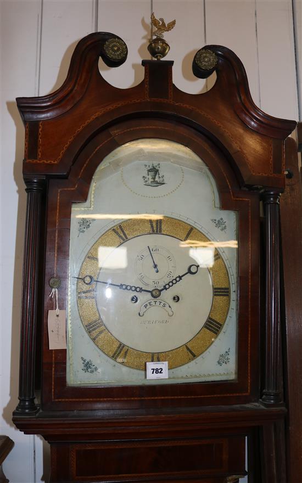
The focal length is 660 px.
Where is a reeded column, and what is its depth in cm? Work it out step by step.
Location: (29, 297)
Endpoints: (26, 414), (34, 178)
Apparent size = √((34 - 26)² + (414 - 178)²) = 236 px
True size ≈ 42.5 cm
Distance from the camera = focal length × true size / apparent size = 660 × 42.5 / 236 = 118.9 cm
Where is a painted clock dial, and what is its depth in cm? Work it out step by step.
Location: (151, 271)
Endpoints: (150, 383), (155, 139)
Apparent size = √((155 - 150)² + (383 - 139)²) = 244 px
True size ≈ 46.1 cm
Distance from the camera = focal length × true size / apparent size = 660 × 46.1 / 244 = 124.7 cm
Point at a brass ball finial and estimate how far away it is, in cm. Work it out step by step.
Location: (159, 40)
Endpoints: (157, 60), (162, 18)
Apparent size = √((162 - 157)² + (60 - 18)²) = 42 px
True size ≈ 8.1 cm
Distance from the camera = focal length × true size / apparent size = 660 × 8.1 / 42 = 127.3 cm
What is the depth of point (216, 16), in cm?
154.9
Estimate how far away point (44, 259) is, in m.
1.213
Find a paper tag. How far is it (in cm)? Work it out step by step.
Location: (56, 330)
Endpoints: (55, 310), (57, 348)
Apparent size = √((57 - 55)² + (348 - 310)²) = 38 px
True size ≈ 7.0 cm
Distance from the camera = focal length × true size / apparent size = 660 × 7.0 / 38 = 121.6 cm
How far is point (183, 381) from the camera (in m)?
1.228
